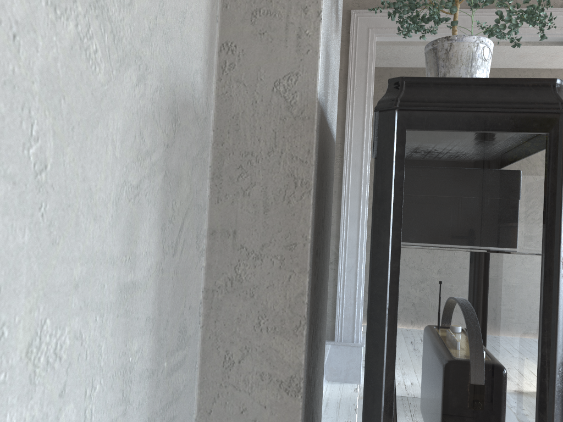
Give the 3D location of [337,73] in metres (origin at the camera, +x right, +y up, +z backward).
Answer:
(0.09, 0.36, -1.28)

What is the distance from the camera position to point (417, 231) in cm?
79

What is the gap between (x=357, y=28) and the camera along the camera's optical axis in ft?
12.9

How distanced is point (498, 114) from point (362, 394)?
3.16 metres

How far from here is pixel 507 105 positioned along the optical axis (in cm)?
77

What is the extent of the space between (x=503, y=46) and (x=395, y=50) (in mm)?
1170

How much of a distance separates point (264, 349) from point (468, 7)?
12.3 feet

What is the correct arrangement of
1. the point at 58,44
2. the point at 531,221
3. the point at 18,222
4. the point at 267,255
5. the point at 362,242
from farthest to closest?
the point at 362,242 → the point at 267,255 → the point at 531,221 → the point at 58,44 → the point at 18,222

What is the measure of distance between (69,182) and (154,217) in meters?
0.20

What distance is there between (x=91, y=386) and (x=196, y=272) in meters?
0.33

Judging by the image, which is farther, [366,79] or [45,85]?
[366,79]

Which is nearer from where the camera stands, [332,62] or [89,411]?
[89,411]

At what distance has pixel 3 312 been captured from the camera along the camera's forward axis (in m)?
0.41

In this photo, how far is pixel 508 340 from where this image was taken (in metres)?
0.76

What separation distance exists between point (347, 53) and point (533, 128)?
11.1 feet

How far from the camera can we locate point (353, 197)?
3.88 m

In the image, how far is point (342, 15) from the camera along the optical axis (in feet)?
13.0

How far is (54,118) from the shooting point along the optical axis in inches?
18.2

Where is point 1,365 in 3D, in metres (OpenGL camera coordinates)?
(-0.25, -0.13, -0.41)

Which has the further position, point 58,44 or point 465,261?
point 465,261

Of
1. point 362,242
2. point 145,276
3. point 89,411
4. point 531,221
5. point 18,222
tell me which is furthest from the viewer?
point 362,242

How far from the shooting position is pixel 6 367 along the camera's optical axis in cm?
42

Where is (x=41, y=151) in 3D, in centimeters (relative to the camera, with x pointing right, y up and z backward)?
(-24, 5, -45)
